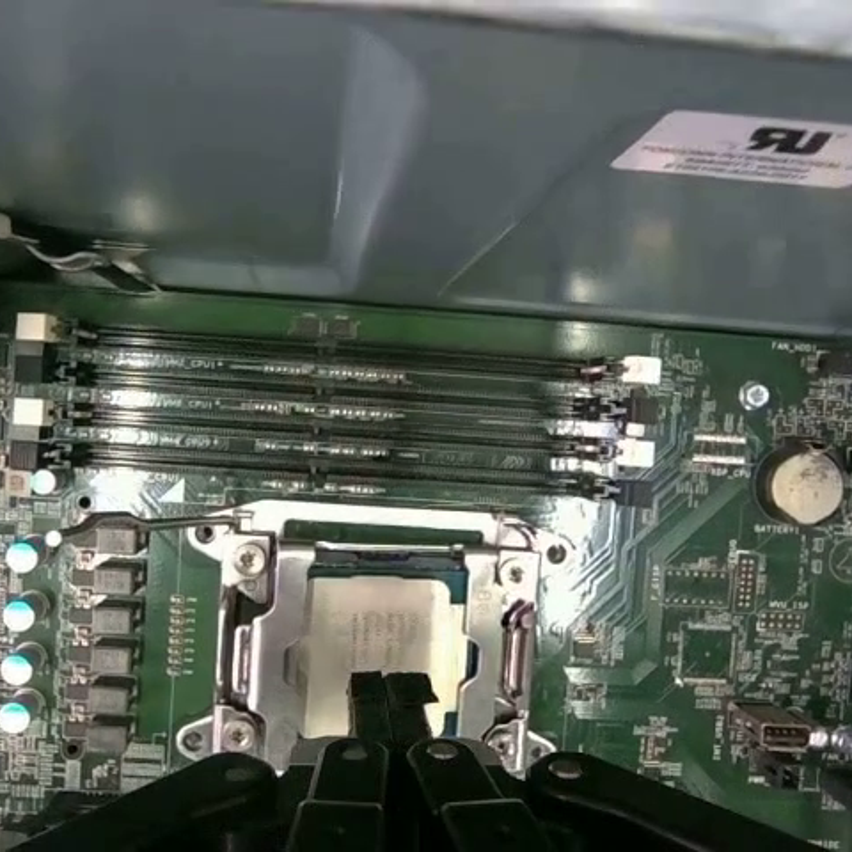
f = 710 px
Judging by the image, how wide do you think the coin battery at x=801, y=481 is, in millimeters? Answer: 24 millimeters
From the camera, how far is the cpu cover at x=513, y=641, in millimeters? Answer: 186 millimeters
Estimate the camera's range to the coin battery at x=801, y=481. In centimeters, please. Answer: 18.8 centimeters
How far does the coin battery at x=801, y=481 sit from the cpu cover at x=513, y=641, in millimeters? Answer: 89 millimeters
